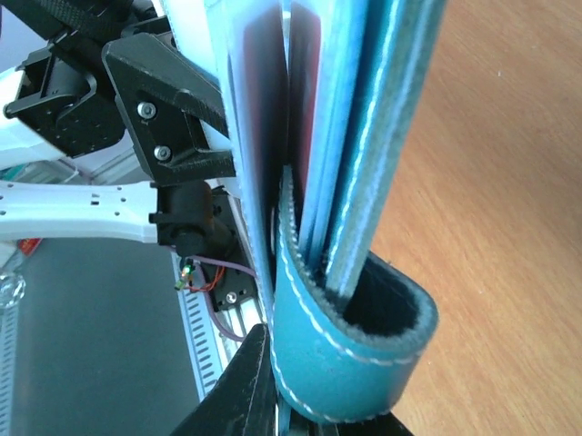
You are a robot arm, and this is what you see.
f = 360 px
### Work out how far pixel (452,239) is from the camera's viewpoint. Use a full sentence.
Pixel (452,239) sits 43.4 cm from the camera.

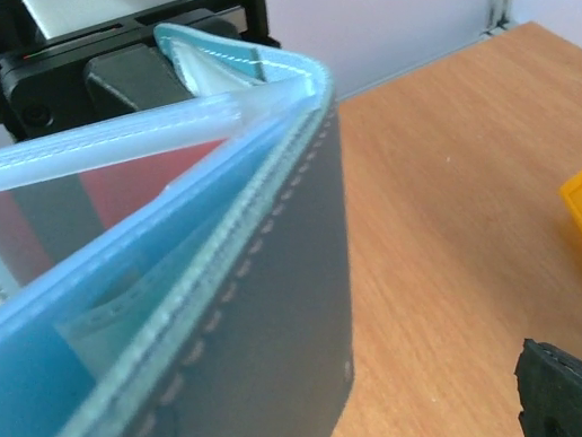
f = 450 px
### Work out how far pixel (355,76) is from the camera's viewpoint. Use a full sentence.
Pixel (355,76) sits 77.7 cm from the camera.

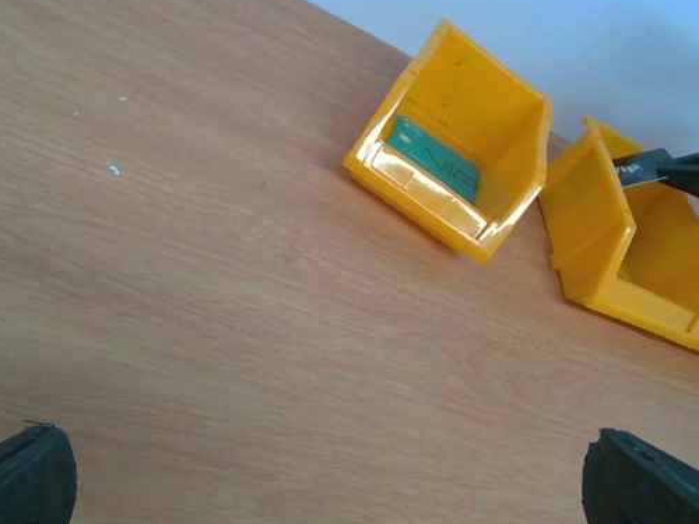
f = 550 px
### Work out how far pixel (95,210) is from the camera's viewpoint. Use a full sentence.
Pixel (95,210) sits 27.8 cm from the camera.

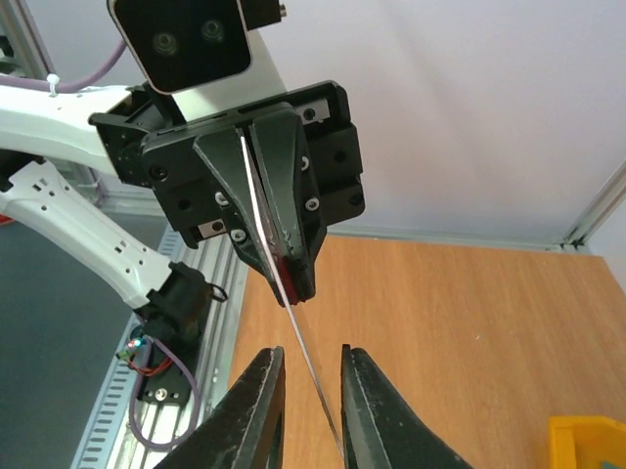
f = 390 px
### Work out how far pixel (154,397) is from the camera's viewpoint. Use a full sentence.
Pixel (154,397) sits 52.0 cm from the camera.

